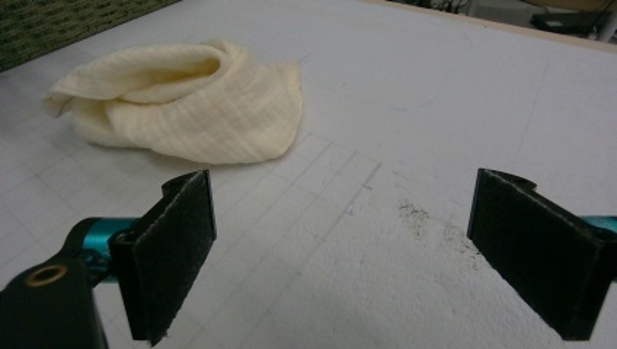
What's the 3D distance the cloth at 189,102 to the surface at 281,295? 12.9 centimeters.
What's the depth of the cloth at 189,102 in this frame? 19.8 centimeters.
Estimate how far the surface at 479,204 lies from the surface at 115,85 in the physical scene. 22.7 centimeters.
what depth is the surface at 115,85 at 21.2 centimeters.
Which is nearer to the camera, would you say: the surface at 170,259 or the surface at 341,103? The surface at 170,259.
